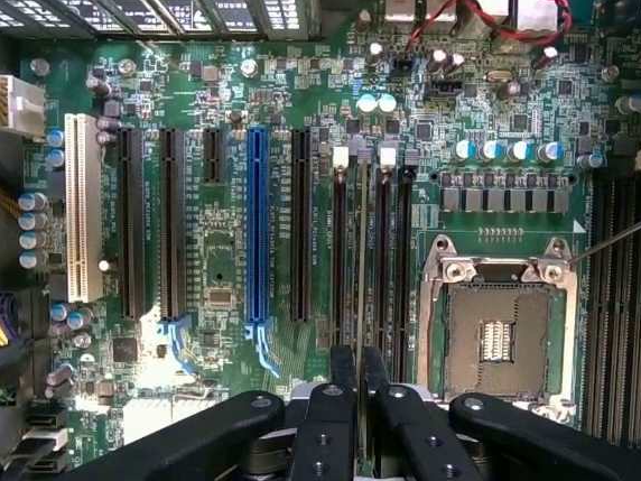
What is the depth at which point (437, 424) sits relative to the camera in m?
0.094

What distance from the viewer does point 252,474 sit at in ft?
0.324

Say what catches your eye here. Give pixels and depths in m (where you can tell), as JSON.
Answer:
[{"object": "motherboard", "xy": [221, 287], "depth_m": 0.217}, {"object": "ram", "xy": [362, 253]}, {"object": "CPU socket", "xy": [501, 339], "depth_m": 0.216}]

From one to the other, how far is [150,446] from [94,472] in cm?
1.1

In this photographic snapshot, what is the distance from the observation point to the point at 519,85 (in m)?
0.197

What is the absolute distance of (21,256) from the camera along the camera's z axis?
0.676 feet

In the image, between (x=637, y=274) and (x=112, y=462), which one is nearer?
(x=112, y=462)

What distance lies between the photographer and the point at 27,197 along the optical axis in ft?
0.672

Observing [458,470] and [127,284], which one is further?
[127,284]

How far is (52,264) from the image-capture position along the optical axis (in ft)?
0.709

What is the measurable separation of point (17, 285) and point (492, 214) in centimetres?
23.6

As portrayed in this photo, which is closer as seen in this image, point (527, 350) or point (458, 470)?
point (458, 470)

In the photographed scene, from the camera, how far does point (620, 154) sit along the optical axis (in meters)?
0.205

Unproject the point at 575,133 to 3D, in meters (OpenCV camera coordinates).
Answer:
(0.123, -0.051, 0.210)

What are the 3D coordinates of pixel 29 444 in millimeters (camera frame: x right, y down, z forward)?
(-139, 97, 209)

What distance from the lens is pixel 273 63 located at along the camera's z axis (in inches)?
8.23

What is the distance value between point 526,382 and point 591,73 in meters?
0.153

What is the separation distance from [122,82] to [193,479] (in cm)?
18.8
